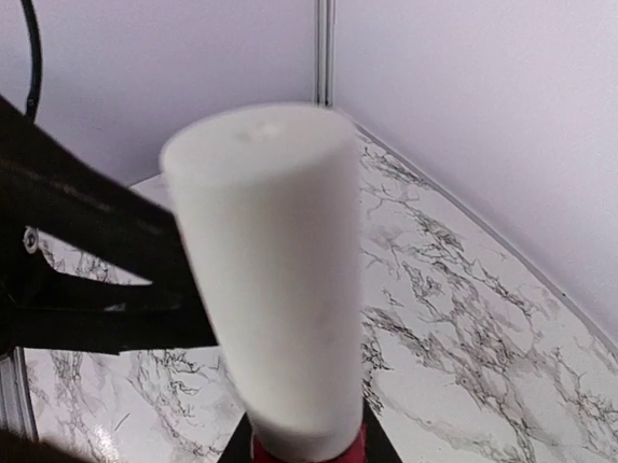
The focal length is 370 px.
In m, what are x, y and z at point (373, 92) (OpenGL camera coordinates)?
(0.130, 0.279, -0.705)

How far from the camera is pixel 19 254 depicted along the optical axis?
0.220ft

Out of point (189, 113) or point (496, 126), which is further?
point (189, 113)

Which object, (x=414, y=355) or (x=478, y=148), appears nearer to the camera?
(x=414, y=355)

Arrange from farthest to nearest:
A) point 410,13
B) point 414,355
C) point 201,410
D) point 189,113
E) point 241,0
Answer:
point 189,113 > point 241,0 > point 410,13 > point 414,355 > point 201,410

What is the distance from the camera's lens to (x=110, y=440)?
1.102 feet

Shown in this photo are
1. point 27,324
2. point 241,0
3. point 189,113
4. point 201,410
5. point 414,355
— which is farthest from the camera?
point 189,113

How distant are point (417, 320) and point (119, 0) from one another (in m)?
0.665

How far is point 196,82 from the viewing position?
658mm

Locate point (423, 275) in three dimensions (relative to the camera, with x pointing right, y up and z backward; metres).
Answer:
(0.159, -0.061, -0.500)

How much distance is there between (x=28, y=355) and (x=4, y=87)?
0.428m

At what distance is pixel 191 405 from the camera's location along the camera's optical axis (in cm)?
37.6

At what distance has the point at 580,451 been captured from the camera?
1.021ft

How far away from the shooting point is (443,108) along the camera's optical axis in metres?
0.575

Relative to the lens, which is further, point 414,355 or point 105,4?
point 105,4

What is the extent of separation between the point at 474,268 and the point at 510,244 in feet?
0.318

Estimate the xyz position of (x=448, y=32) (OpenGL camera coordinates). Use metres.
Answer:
(0.218, 0.308, -0.496)

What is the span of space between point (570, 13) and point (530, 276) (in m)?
0.373

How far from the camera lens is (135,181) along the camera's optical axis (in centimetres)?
70.9

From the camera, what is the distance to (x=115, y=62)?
0.540 m

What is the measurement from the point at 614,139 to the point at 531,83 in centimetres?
13.8

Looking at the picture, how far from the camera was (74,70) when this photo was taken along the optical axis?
0.502 meters

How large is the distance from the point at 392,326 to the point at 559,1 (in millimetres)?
465
